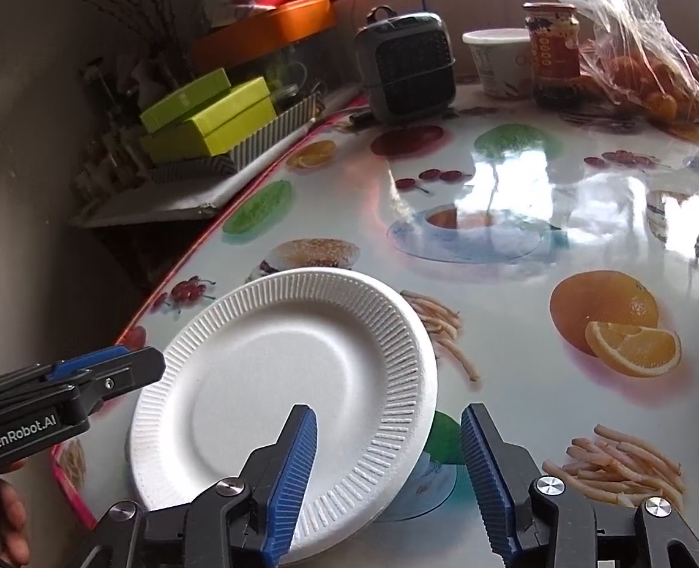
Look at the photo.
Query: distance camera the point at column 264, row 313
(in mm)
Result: Somewhere near 237 millimeters.
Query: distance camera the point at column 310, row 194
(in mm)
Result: Somewhere near 367 millimeters.
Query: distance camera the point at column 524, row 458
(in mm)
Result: Somewhere near 80 millimeters.
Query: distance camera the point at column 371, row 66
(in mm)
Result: Somewhere near 378 millimeters.
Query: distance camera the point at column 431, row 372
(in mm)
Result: Somewhere near 164 millimeters.
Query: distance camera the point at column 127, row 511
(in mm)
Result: Somewhere near 62 millimeters.
